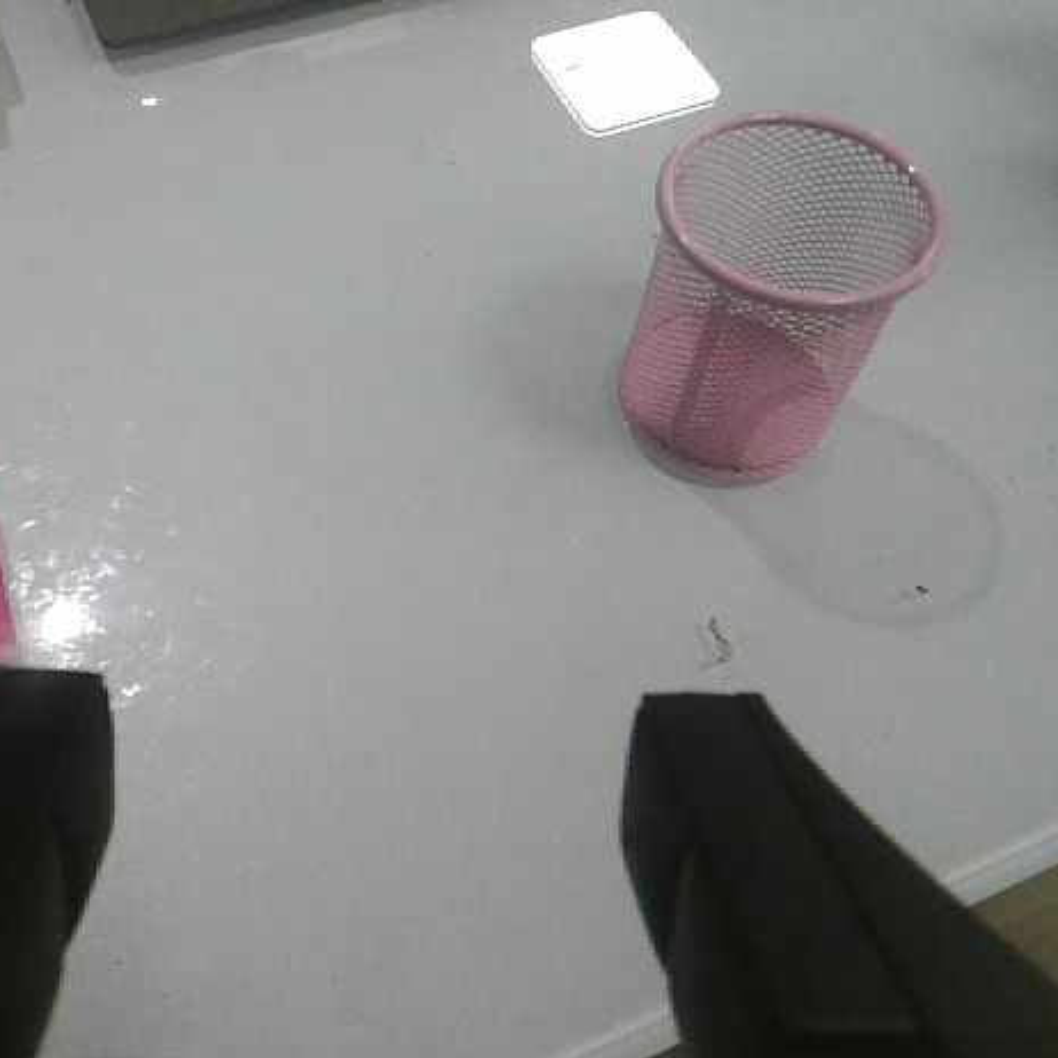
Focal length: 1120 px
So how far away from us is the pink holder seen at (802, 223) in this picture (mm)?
Somewhere near 398mm.
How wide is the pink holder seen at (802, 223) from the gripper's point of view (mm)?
I'd say 81mm.
